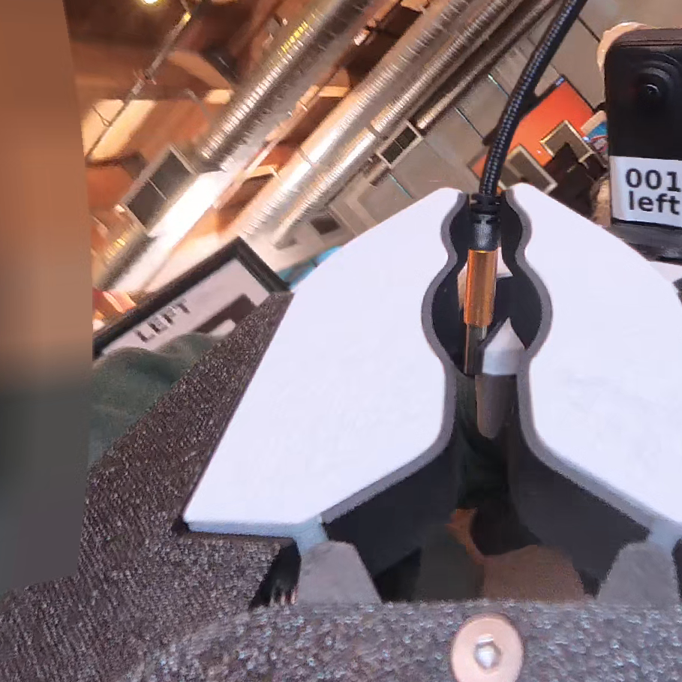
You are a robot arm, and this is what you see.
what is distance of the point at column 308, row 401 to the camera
8.3 cm
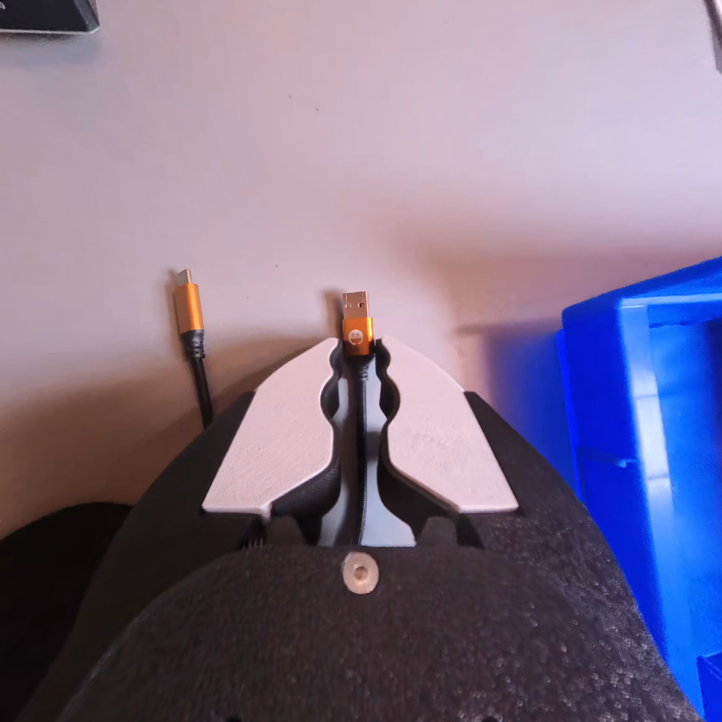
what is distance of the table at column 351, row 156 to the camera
15.4 cm
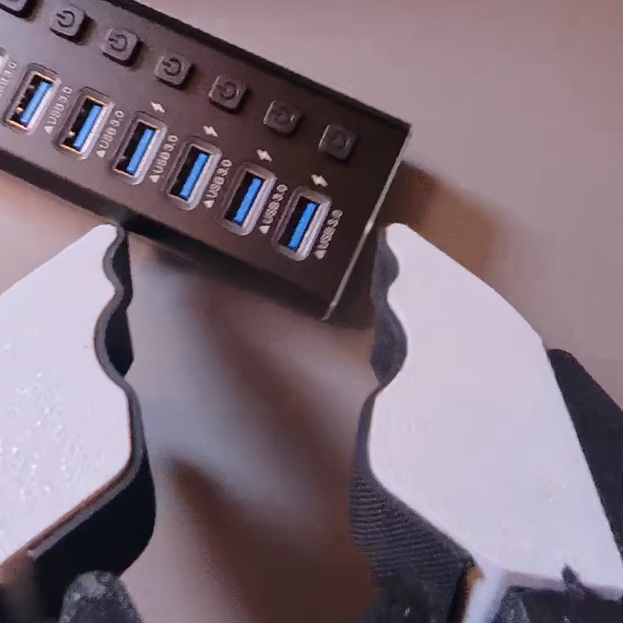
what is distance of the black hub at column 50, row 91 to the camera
13.1 cm
